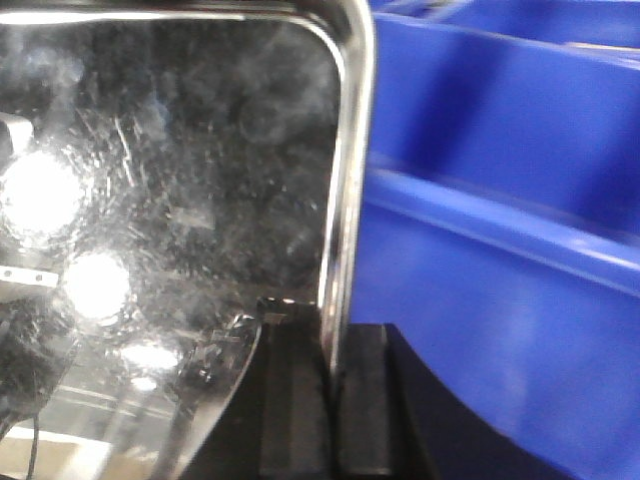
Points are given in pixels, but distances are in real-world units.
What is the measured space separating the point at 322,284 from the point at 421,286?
0.506 feet

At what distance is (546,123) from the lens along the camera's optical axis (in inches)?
19.90

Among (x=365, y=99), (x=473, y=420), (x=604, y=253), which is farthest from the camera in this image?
(x=604, y=253)

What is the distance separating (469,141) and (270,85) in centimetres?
44.5

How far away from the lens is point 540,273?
9.89 inches

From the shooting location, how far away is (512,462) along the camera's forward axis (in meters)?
0.069

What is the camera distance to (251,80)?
0.165 metres

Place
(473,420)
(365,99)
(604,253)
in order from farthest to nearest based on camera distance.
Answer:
(604,253)
(365,99)
(473,420)

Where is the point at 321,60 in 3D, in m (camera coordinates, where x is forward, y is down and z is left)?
(0.156, -0.057, 0.000)

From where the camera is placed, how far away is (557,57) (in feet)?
1.549

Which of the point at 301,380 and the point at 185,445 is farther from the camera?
the point at 185,445

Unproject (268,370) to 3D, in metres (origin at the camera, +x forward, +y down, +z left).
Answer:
(0.100, 0.026, 0.010)

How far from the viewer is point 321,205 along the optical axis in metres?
0.162

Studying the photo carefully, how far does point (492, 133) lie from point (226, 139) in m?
0.443

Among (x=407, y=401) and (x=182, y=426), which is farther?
(x=182, y=426)

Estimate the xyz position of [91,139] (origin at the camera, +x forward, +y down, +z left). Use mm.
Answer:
(177, -36, 81)

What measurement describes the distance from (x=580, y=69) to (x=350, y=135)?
1.352ft

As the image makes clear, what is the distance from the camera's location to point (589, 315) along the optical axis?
0.823 feet

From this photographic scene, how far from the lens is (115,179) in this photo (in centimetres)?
17.6

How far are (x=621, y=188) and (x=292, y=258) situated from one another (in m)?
0.447

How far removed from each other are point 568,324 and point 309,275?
6.54 inches

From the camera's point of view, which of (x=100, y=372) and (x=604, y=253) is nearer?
(x=100, y=372)

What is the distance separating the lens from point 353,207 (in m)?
0.147
